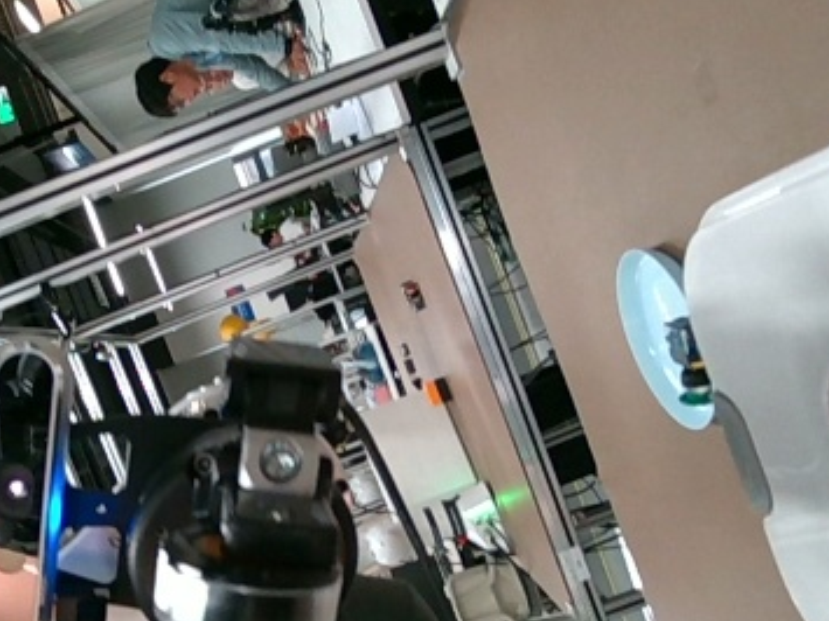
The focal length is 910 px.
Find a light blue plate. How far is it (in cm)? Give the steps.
Position in the image: (648, 278)
Endpoints: (641, 250), (680, 423)
Span in the image = √((680 − 641)² + (423 − 250)²) = 177 px
Actual span ≈ 18.2 cm
Distance from the camera = focal length × actual span ÷ span in the image = 910 × 18.2 ÷ 177 = 93.6 cm
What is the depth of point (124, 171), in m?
1.407
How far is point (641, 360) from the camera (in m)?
0.952
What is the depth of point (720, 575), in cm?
100.6
